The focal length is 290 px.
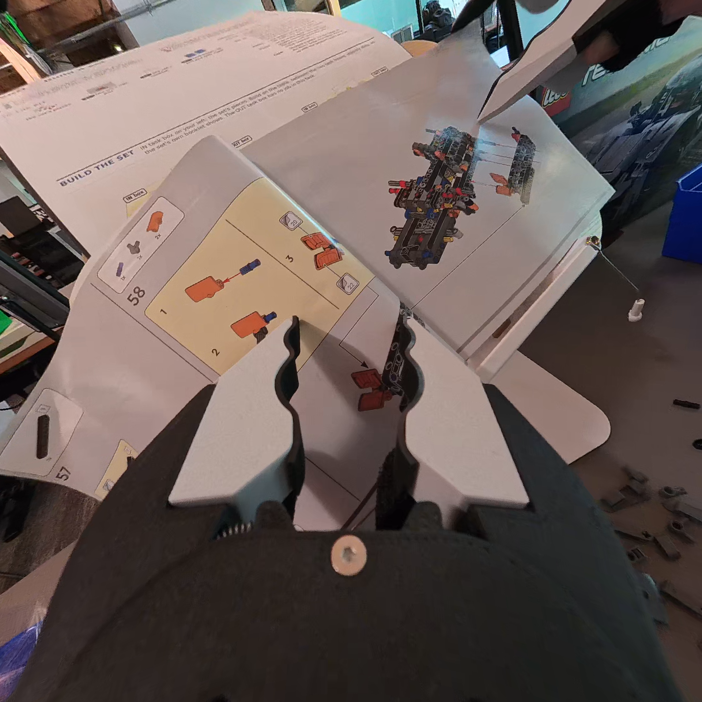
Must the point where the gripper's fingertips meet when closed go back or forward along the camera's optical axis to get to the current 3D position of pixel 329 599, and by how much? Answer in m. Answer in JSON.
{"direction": "back", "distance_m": 0.107}

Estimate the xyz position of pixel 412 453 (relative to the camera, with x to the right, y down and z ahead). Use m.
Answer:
(0.015, 0.025, 0.071)

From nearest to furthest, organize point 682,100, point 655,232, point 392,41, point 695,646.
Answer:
point 695,646
point 392,41
point 682,100
point 655,232

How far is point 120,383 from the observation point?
150 millimetres

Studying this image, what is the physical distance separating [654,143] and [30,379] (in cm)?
195.0

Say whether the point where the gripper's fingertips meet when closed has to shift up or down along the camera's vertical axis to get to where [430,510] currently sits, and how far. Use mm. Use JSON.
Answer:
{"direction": "down", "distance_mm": 47}

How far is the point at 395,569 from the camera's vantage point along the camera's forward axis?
0.156 feet

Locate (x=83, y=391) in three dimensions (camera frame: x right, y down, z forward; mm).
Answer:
(-142, 21, 157)

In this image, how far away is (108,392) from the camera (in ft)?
0.499

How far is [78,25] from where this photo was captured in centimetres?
457.6

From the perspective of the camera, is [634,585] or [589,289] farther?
[589,289]

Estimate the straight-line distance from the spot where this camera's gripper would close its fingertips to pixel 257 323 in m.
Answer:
0.047

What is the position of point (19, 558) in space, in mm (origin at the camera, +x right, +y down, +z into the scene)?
(-1631, 1022, 1448)

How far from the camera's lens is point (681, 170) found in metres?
0.443

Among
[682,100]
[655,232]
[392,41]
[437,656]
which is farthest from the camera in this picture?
[655,232]

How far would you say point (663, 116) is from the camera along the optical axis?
0.373 metres

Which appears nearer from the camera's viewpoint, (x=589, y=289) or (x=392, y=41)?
(x=392, y=41)

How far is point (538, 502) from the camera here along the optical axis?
0.061 meters

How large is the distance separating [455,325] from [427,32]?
3647 mm

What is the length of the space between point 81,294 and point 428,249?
196mm

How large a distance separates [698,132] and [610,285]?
0.249 metres

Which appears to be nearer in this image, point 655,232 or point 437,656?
point 437,656

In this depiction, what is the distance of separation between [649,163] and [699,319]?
0.239m

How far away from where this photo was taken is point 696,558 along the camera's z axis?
0.213 m

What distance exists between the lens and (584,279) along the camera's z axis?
0.427m

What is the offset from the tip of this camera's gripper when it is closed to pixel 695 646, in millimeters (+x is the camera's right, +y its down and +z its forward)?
(220, 205, 37)

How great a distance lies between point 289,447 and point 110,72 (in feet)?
1.092
